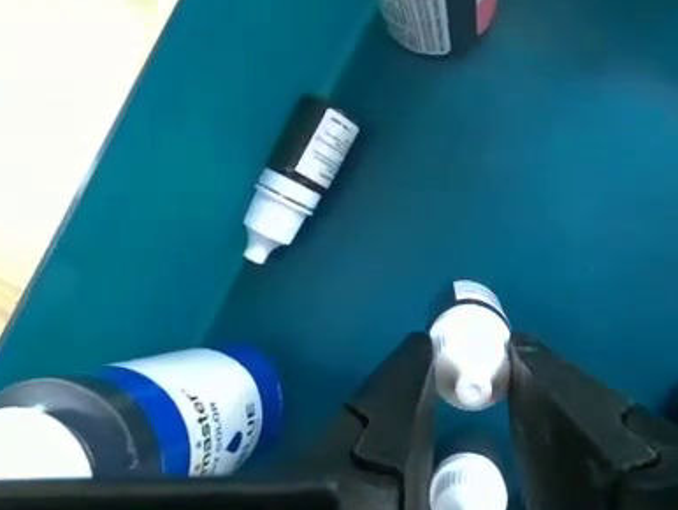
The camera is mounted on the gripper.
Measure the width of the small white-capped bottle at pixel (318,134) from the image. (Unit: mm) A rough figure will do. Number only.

17

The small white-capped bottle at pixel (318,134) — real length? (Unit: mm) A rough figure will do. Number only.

48

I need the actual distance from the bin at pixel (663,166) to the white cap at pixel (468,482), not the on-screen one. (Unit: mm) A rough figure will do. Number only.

104

